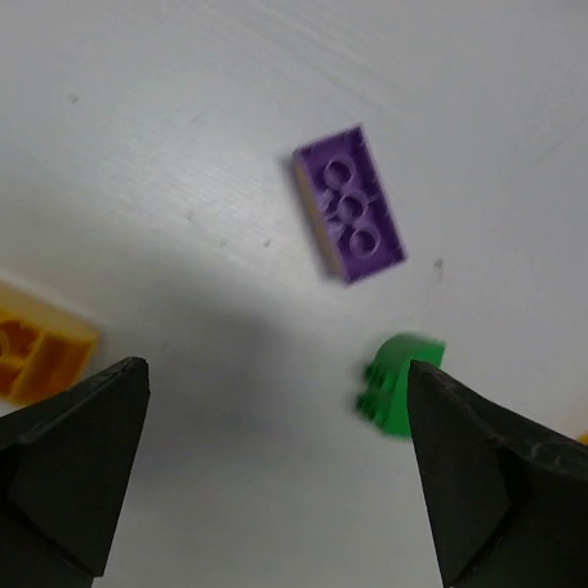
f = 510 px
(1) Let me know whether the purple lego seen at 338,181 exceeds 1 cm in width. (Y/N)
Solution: Y
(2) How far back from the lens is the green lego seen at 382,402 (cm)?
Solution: 23.5 cm
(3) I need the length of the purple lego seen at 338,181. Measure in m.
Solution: 0.062 m
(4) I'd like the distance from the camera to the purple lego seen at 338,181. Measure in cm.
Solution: 22.8 cm
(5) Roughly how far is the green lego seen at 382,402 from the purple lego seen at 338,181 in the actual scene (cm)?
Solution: 10.3 cm
